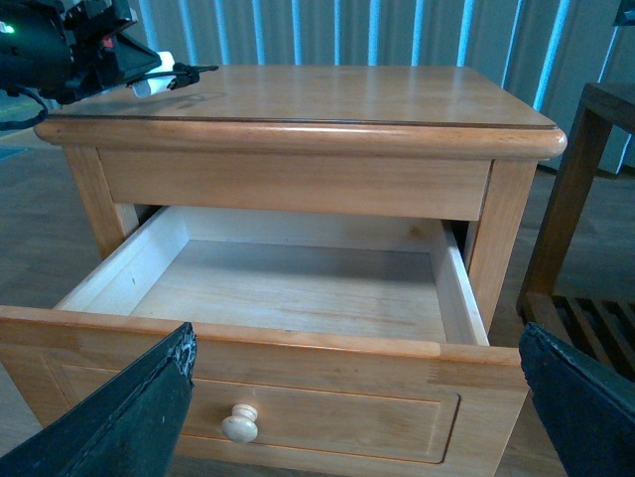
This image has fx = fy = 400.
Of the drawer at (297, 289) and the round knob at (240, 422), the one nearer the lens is the round knob.
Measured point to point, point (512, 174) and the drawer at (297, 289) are 25.4 centimetres apart.
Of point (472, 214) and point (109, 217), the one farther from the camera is point (109, 217).
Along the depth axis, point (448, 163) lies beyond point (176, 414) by 25.3 centimetres.
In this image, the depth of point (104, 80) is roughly 33.1 centimetres.
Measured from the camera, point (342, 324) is 41.2 centimetres away.
